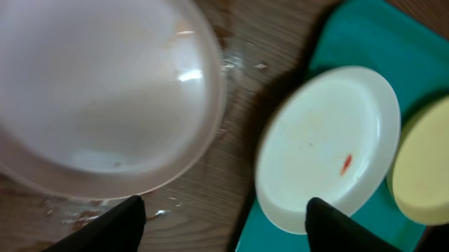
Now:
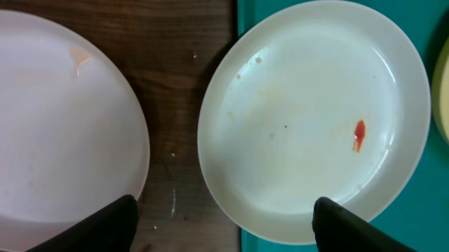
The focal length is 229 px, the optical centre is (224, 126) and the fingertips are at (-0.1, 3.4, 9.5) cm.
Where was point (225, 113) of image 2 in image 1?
[282, 121]
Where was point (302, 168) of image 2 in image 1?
[306, 176]
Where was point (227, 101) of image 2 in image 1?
[285, 114]
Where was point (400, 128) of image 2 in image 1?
[369, 168]
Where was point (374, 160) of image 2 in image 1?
[347, 184]
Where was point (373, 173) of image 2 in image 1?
[343, 193]
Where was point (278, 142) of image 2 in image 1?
[302, 153]
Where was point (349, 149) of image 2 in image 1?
[336, 172]
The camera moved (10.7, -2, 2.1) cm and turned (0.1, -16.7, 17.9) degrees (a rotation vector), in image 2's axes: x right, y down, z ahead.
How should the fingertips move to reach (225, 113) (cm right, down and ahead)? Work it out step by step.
Same point in image 1: (282, 121)
Lens distortion: small
With the camera's turn undone = (282, 121) rotated by (-0.1, 16.7, -17.9) degrees = (355, 90)
Disparity in x = 355 − 225 = 130 px
Pixels from centre = 355 − 224 = 131 px
Depth = (focal length × move right − pixels from centre × move ahead) / disparity = (229 × 10.7 − 131 × 2.1) / 130 = (2450.3 − 275.1) / 130 = 2175.2 / 130 = 16.7 cm
Right of the camera = (x − centre x) × depth / focal length = (225 − 224) × 16.7 / 229 = 0.1 cm
Down from the camera = (y − centre y) × depth / focal length = (113 − 126) × 16.7 / 229 = -0.9 cm
Offset = (right, down, depth) − fingertips = (0.1, -0.9, 16.7) − (-0.1, 3.4, 9.5) = (0.2, -4.3, 7.2) cm
Between the fingers? no
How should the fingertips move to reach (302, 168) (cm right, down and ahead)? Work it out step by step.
Same point in image 1: (306, 176)
Lens distortion: small
With the camera's turn undone = (306, 176) rotated by (-0.1, 16.7, -17.9) degrees = (407, 141)
Disparity in x = 407 − 302 = 105 px
Pixels from centre = 407 − 224 = 183 px
Depth = (focal length × move right − pixels from centre × move ahead) / disparity = (229 × 10.7 − 183 × 2.1) / 105 = (2450.3 − 384.3) / 105 = 2066 / 105 = 19.7 cm
Right of the camera = (x − centre x) × depth / focal length = (302 − 224) × 19.7 / 229 = 6.7 cm
Down from the camera = (y − centre y) × depth / focal length = (168 − 126) × 19.7 / 229 = 3.6 cm
Offset = (right, down, depth) − fingertips = (6.7, 3.6, 19.7) − (-0.1, 3.4, 9.5) = (6.8, 0.2, 10.2) cm
Between the fingers? no
